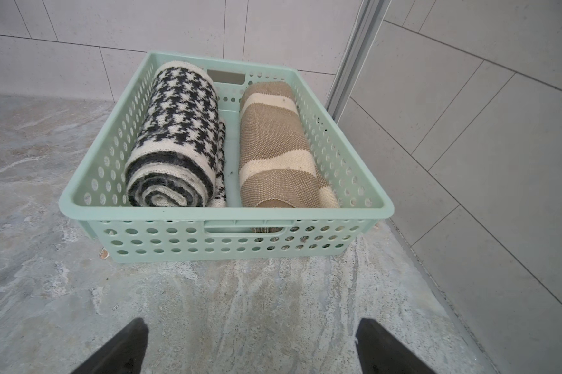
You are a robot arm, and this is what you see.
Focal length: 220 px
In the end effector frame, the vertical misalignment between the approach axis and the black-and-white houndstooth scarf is 29 mm up.
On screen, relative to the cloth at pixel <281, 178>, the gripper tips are lower.
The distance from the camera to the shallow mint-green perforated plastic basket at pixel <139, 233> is 168 mm.
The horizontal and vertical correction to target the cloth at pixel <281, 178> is 26 mm right and 8 mm up.
